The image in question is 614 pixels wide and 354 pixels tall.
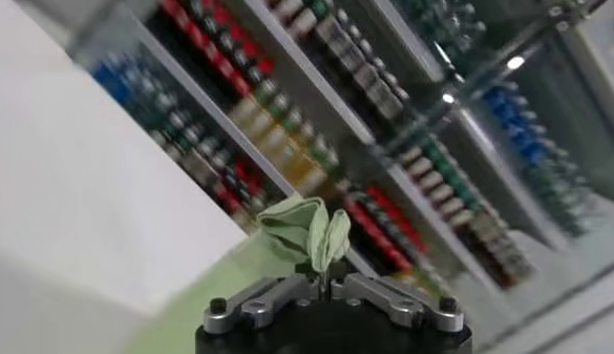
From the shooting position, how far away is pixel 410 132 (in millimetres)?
1210

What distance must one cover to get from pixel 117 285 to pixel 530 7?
1352mm

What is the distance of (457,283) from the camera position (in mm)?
1859

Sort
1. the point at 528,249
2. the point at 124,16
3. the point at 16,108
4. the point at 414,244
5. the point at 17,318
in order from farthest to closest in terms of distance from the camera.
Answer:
1. the point at 528,249
2. the point at 414,244
3. the point at 124,16
4. the point at 16,108
5. the point at 17,318

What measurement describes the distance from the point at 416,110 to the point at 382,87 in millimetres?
153

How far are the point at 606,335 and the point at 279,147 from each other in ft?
8.560

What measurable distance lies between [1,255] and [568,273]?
188.4cm

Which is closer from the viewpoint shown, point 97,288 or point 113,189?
point 97,288

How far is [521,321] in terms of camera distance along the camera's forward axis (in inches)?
57.97

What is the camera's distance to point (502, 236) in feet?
4.885

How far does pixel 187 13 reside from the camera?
1180 mm

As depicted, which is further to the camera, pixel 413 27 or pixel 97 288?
pixel 413 27

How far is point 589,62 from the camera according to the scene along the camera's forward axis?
1051 mm

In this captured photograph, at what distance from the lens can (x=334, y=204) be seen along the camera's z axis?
127.7cm

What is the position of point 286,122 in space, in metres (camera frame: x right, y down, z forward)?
(-0.079, -0.204, 1.308)

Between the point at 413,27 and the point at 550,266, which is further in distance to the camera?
the point at 550,266

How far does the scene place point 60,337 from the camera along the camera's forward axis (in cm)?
27.0

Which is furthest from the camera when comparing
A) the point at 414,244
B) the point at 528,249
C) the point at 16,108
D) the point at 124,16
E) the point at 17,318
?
the point at 528,249

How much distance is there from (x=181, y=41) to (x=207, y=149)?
0.393 metres

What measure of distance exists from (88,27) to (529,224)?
6.455 feet

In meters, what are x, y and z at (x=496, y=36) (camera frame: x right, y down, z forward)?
(0.663, -0.489, 1.222)

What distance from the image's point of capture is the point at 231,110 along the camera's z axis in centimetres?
129.6

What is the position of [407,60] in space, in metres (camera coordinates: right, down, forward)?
(0.409, -0.472, 1.420)
